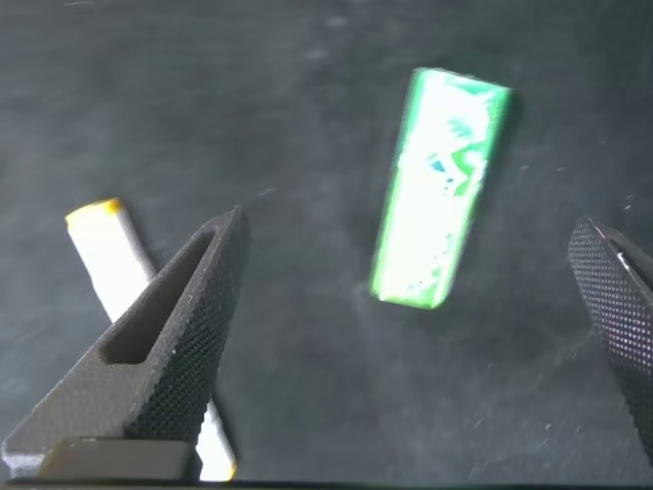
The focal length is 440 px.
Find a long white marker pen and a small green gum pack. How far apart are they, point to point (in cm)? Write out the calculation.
Long white marker pen: at (114, 259), depth ≈ 17.9 cm
Small green gum pack: at (440, 185), depth ≈ 14.4 cm
Offset across the image ≈ 12.9 cm
Depth offset = 17.9 − 14.4 = 3.5 cm
Distance = √(offset across the image² + depth offset²) = √(12.9² + 3.5²) = 13.4 cm
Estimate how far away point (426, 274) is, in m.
0.16
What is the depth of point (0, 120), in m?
0.17
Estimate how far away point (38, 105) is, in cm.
16.6
